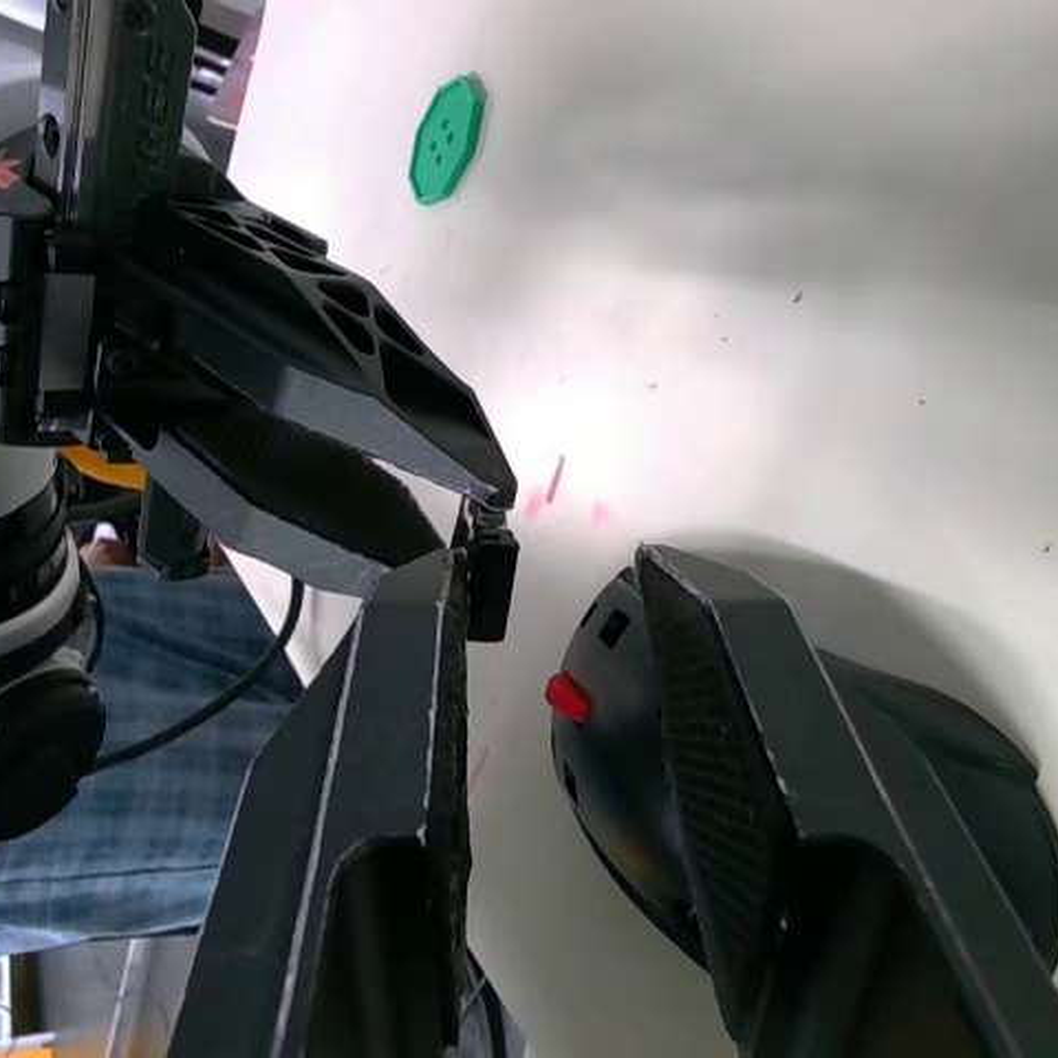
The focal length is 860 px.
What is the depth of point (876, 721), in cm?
6.5
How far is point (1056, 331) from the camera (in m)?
0.136
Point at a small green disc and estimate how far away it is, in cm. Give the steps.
Position in the image: (446, 142)
Opposite edges: (418, 202), (475, 78)
Size in the image = sqrt((475 - 418)**2 + (202 - 78)**2) = 136 px
Real size ~ 4.7 cm
Distance from the camera = focal length * real size / size in the image = 860 * 4.7 / 136 = 29.7 cm
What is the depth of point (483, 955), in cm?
24.0
